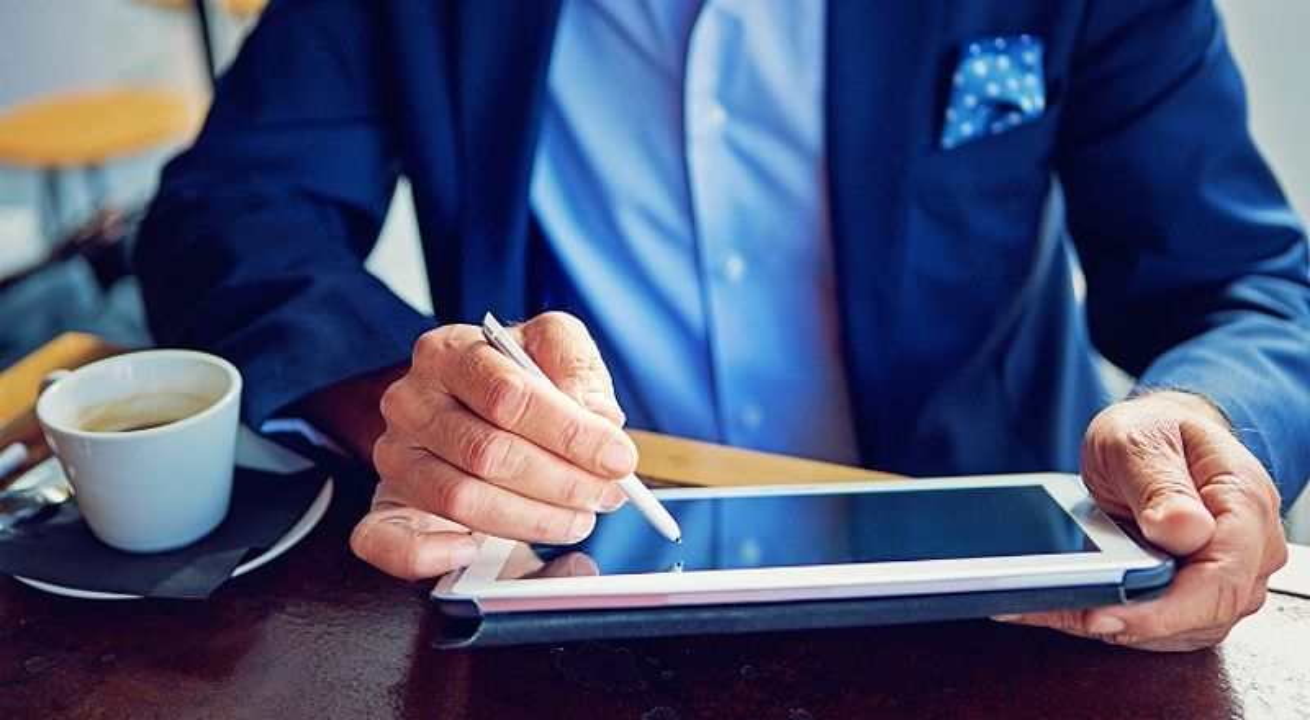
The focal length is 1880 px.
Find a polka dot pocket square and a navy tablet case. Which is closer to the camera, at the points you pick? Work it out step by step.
Polka dot pocket square: at (994, 89), depth ≈ 81.2 cm
Navy tablet case: at (773, 612), depth ≈ 57.8 cm
Depths: 57.8 < 81.2
Closer to the camera: navy tablet case
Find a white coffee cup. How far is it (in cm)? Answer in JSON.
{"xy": [151, 457], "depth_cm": 66.4}
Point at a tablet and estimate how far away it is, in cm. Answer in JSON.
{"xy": [806, 558], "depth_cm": 59.9}
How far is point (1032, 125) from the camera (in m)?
0.840
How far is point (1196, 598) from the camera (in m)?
0.596
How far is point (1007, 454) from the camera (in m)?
0.920
